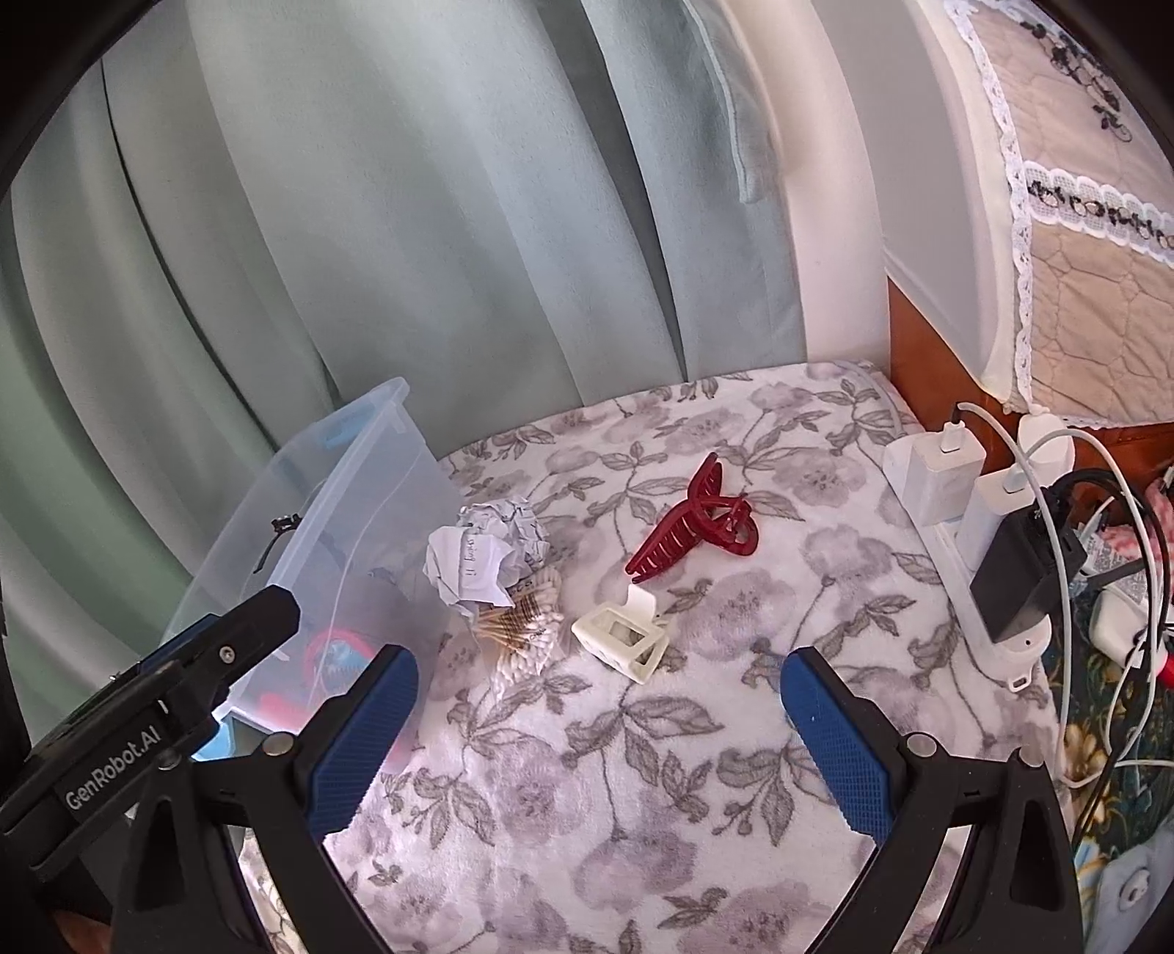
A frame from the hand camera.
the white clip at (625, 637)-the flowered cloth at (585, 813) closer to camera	the flowered cloth
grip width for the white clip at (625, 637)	5.1 centimeters
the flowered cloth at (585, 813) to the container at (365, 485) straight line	25.4 centimeters
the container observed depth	28.6 centimeters
